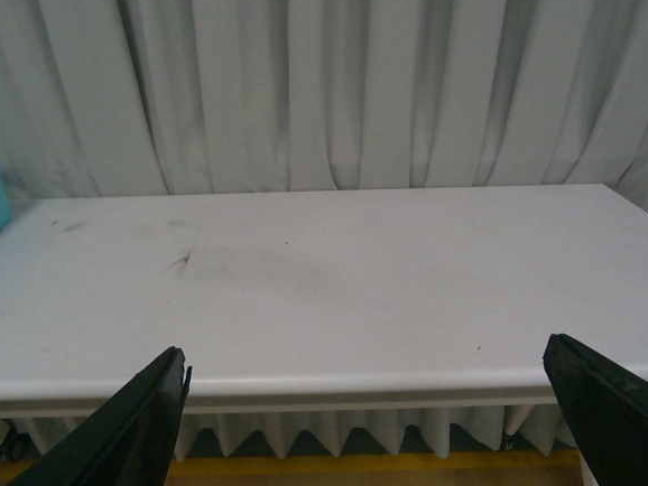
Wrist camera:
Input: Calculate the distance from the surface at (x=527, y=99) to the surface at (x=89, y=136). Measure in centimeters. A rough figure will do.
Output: That's roughly 68 centimeters.
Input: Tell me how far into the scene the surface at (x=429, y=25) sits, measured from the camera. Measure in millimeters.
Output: It's about 658 millimeters away.
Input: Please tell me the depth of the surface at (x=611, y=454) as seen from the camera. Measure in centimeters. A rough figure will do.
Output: Around 8 centimeters.
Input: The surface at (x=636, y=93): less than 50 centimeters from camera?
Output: no
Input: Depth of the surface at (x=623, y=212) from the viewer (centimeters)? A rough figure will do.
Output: 72 centimeters from the camera.
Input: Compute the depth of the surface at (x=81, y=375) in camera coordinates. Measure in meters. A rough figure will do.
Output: Around 0.44 meters.
